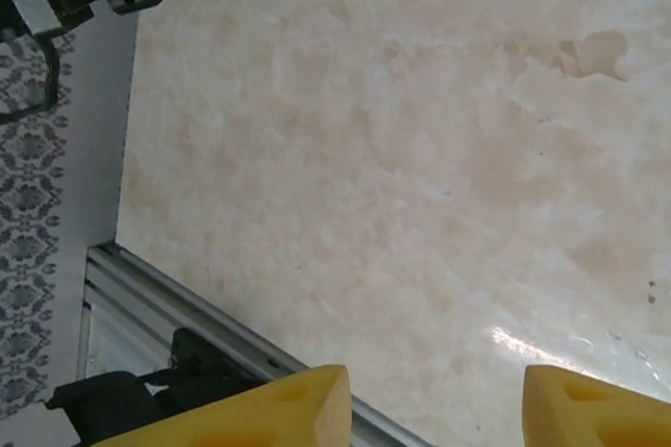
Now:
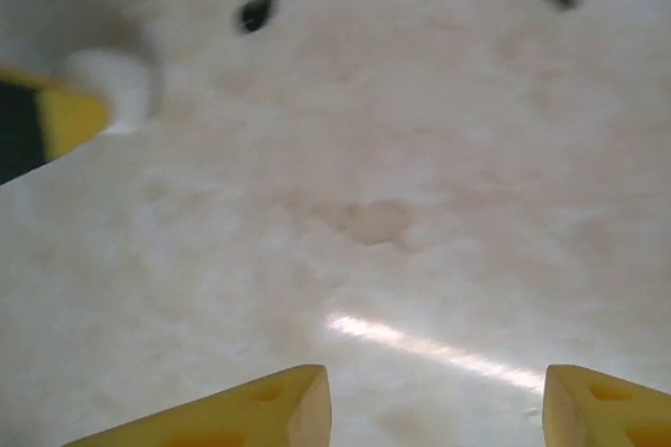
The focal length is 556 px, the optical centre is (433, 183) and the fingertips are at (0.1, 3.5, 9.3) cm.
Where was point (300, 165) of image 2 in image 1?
[521, 11]
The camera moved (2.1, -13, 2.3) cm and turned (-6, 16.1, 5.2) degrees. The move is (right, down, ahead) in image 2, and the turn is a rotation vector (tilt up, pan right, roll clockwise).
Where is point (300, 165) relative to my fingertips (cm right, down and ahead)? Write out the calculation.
In image 1: (521, 11)
Lens distortion: small
With the camera's turn undone = (521, 11) rotated by (6, -16.1, -5.2) degrees = (345, -56)
Shift in y = -56 - 165 = -221 px
Pixels from centre = -56 - 183 = -239 px
Depth = (focal length * move down - pixels from centre * move ahead) / shift = (556 * (-13) - (-239) * 2.3) / (-221) = (-7228 - (-549.7)) / (-221) = -6678.3 / (-221) = 30.2 cm
Right of the camera = (x - centre x) * depth / focal length = (300 - 433) * 30.2 / 556 = -7.2 cm
Down from the camera = (y - centre y) * depth / focal length = (165 - 183) * 30.2 / 556 = -1.0 cm
Offset = (right, down, depth) - fingertips = (-7.2, -1.0, 30.2) - (0.1, 3.5, 9.3) = (-7.3, -4.5, 20.9) cm
Between the fingers? no
